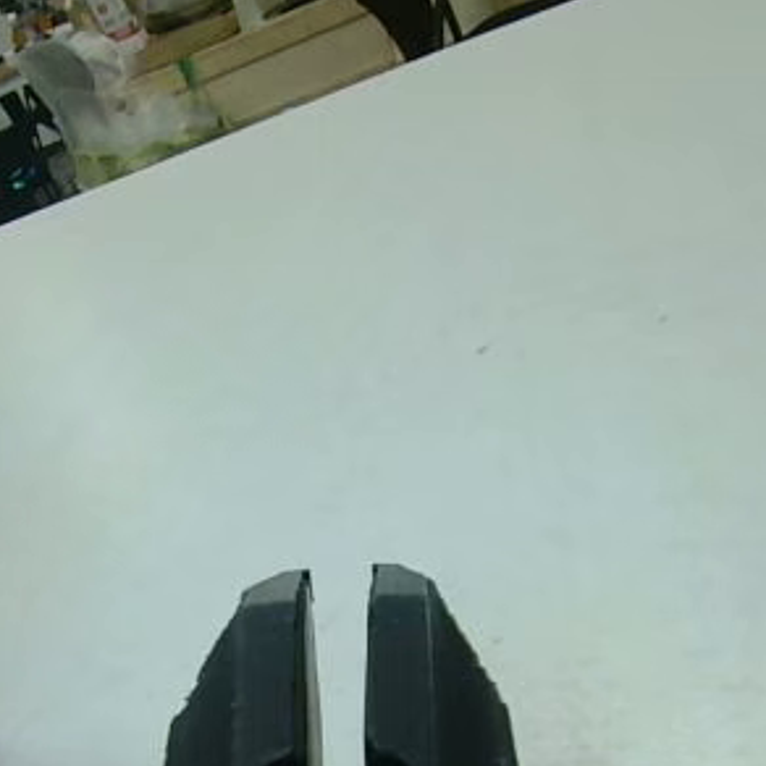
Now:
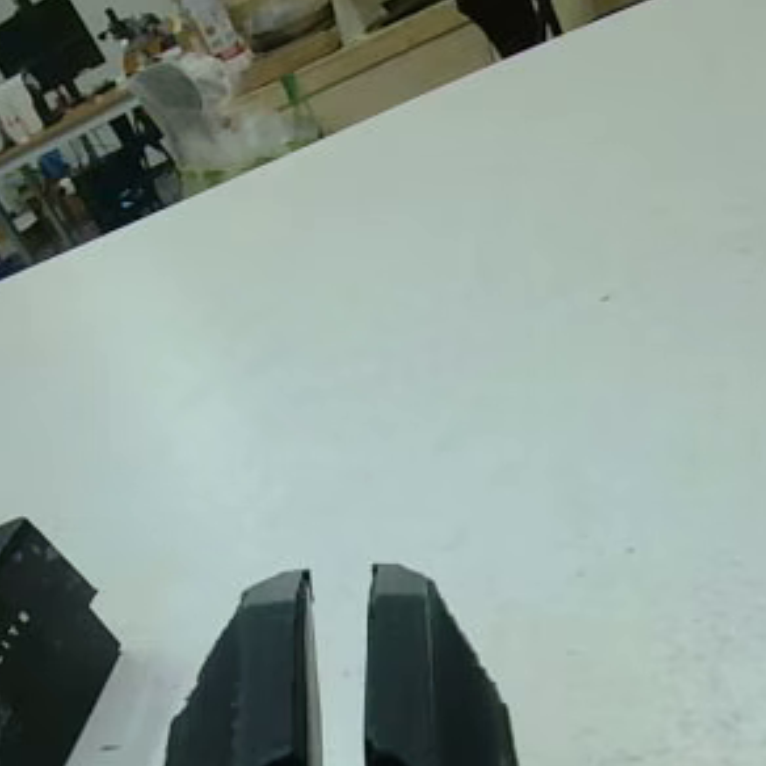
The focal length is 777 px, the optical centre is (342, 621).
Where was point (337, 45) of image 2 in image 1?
[234, 30]
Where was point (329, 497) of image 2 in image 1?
[203, 559]
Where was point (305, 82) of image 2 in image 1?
[202, 67]
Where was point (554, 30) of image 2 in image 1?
[452, 25]
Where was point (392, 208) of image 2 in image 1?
[278, 226]
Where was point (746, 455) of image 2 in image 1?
[616, 534]
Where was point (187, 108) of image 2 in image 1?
[79, 89]
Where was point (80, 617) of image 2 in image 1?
out of view
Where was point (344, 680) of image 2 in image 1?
out of view
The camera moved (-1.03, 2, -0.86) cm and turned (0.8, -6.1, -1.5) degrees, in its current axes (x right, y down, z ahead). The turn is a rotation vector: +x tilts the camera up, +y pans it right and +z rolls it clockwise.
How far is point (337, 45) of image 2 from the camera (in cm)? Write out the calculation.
In image 1: (234, 30)
Lens distortion: small
Without the rotation = (234, 30) rotated by (-0.8, 6.1, 1.5) degrees = (333, 50)
Parallax in y = 50 - 45 = 5 px, too small to triangulate
Estimated depth: about 229.2 cm
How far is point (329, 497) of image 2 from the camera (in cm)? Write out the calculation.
In image 1: (203, 559)
Lens distortion: small
Without the rotation = (203, 559) rotated by (-0.8, 6.1, 1.5) degrees = (289, 568)
Parallax in y = 568 - 497 = 71 px
Pixels from centre = 568 - 621 = -53 px
Depth = (focal length * move down - pixels from centre * move ahead) / parallax = (777 * 2 - (-53) * (-0.86)) / 71 = (1554 - 45.58) / 71 = 1508.42 / 71 = 21.2 cm
